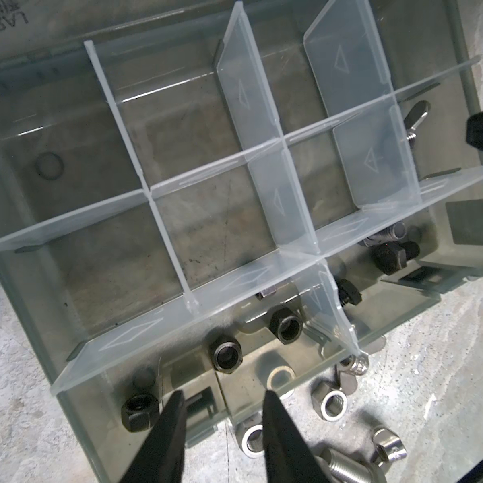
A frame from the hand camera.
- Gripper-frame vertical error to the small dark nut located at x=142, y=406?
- Down 0.071 metres.
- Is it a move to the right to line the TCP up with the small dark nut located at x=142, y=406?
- No.
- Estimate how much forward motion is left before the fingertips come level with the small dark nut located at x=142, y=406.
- Roughly 0.049 metres.
